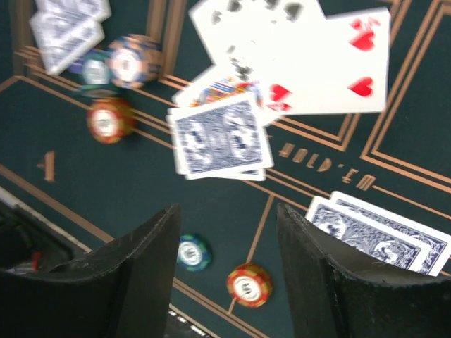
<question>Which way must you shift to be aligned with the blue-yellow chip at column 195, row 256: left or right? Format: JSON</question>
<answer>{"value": "left"}</answer>
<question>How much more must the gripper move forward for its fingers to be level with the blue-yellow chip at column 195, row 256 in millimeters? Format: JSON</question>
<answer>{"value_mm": 68}</answer>
